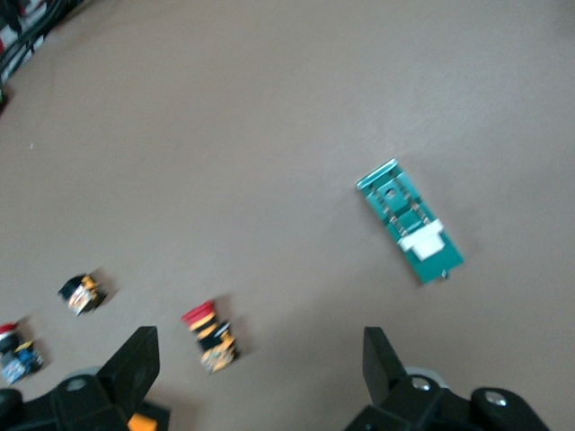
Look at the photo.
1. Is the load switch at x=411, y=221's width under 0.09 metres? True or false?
True.
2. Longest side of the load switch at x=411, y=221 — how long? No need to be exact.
12 centimetres.
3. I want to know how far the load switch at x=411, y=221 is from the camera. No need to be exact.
33 centimetres.
